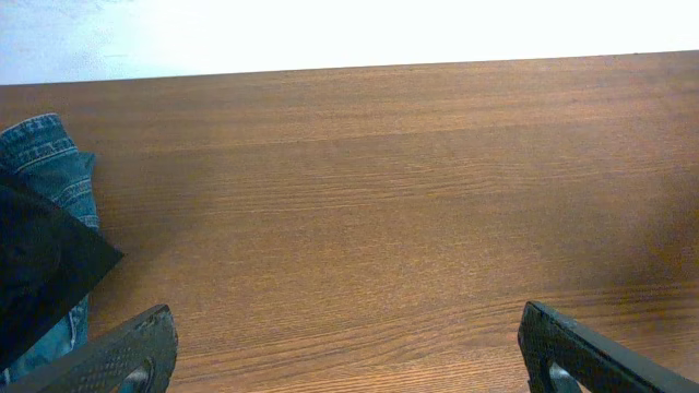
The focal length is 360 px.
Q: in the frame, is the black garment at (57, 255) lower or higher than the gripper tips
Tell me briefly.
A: In the frame, the black garment at (57, 255) appears higher than the gripper tips.
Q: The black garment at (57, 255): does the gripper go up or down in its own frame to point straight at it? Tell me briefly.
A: Move the gripper down.
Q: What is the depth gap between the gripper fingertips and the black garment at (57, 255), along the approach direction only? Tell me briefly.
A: 14.6 cm more.
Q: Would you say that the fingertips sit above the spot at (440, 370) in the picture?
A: Yes.
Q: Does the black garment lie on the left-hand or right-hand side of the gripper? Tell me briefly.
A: The answer is left.
